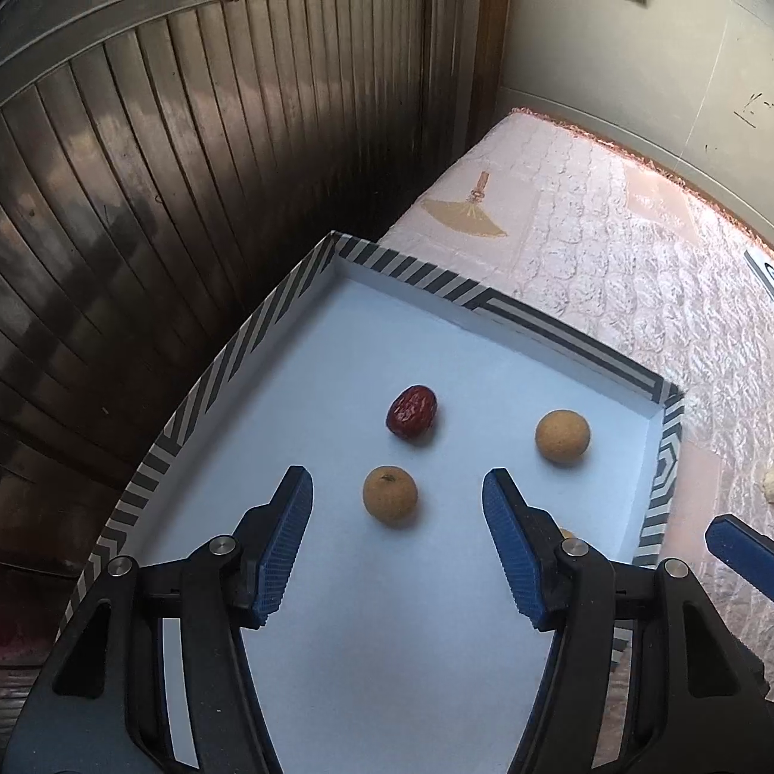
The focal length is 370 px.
(1) how wide would u say the wrinkled red date seen at <412, 412> is
In millimeters, please.
Solution: 27
(2) What is the distance between the camera and the wrinkled red date seen at <412, 412> (millimeters)?
Solution: 170
